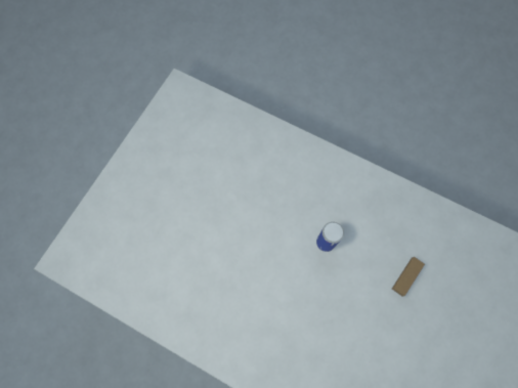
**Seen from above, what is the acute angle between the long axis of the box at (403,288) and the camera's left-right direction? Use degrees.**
53

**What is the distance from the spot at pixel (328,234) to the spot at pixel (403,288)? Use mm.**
260

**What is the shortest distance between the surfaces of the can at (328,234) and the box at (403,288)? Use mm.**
180

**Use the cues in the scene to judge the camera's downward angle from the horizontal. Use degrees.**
72

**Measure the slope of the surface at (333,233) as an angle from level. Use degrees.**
0

